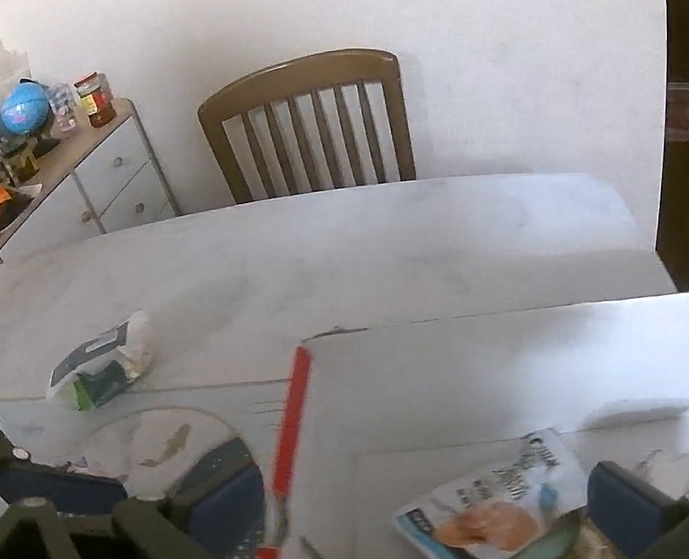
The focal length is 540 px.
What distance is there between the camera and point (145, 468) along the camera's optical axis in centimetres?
39.0

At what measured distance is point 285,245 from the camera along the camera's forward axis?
1.889 feet

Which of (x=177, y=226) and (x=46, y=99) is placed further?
(x=46, y=99)

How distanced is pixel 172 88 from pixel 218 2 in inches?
9.82

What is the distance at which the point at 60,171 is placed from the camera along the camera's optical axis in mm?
1070

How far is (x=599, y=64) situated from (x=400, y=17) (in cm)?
44.0

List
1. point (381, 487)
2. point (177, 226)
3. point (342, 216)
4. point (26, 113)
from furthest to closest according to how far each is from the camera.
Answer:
point (26, 113) > point (177, 226) > point (342, 216) > point (381, 487)

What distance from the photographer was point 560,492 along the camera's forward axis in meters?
0.27

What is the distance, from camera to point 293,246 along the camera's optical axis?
56.9 centimetres

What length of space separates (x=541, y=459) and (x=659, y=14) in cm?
109.4

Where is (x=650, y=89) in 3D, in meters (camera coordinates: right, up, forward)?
(0.671, 0.454, 1.055)

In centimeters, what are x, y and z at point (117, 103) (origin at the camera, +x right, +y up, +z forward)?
(-59.7, 46.2, 129.7)

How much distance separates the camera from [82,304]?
615 millimetres

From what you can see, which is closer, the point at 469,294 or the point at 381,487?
the point at 381,487

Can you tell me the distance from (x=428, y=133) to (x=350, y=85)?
0.22 meters

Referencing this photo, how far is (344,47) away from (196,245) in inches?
27.75

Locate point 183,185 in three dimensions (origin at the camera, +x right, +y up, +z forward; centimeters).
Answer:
(-44.0, 25.8, 143.6)

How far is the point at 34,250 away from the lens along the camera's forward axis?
947 millimetres

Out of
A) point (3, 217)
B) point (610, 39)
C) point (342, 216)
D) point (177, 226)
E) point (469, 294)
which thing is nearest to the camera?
point (469, 294)

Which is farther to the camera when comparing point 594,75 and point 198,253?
point 594,75

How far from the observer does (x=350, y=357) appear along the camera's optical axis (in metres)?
0.29

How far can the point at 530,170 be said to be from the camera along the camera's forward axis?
1.24m

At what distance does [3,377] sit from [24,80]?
3.517ft
